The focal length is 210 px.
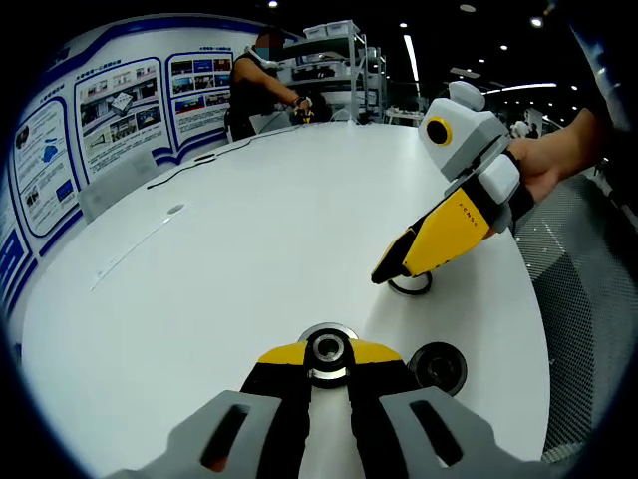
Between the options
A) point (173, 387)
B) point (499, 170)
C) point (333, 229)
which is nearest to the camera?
point (499, 170)

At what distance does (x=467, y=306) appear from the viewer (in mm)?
153

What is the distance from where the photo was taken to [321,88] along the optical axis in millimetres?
2517

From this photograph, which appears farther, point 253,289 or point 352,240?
point 352,240

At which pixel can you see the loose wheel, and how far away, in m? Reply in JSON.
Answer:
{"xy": [436, 366], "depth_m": 0.101}

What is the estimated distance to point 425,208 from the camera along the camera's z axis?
29.5 centimetres

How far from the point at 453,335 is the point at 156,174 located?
113.0cm

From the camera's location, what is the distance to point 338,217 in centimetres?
28.2

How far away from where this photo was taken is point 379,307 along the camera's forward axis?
165 mm

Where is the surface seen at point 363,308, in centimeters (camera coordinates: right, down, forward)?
(3.1, 5.2, 16.5)

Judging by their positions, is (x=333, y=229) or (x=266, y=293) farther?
(x=333, y=229)

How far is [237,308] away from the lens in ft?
0.56

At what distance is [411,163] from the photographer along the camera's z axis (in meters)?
0.49

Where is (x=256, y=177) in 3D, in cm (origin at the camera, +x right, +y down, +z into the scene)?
(-15.6, -15.5, 44.9)

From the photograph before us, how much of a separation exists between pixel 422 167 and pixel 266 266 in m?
0.45

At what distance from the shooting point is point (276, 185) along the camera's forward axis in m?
0.39

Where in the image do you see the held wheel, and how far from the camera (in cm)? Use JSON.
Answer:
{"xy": [327, 351], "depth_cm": 12.4}

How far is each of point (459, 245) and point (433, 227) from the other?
0.053 ft

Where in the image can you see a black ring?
(408,291)

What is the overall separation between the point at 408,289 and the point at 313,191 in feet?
0.80
